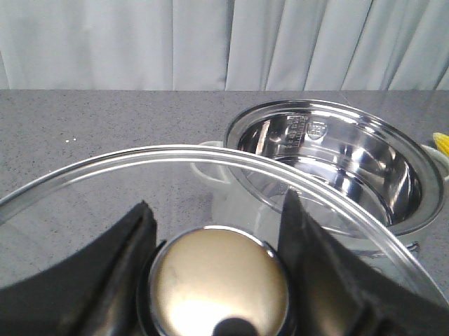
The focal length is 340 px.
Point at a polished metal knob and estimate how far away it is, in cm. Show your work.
Location: (219, 281)
Endpoints: (149, 281), (286, 281)
Apparent size = 286 - 149 = 137 px
True size ~ 3.9 cm
Distance = focal length * true size / apparent size = 340 * 3.9 / 137 = 9.7 cm
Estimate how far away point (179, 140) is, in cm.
60.6
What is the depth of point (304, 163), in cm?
50.3
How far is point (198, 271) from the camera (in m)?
0.097
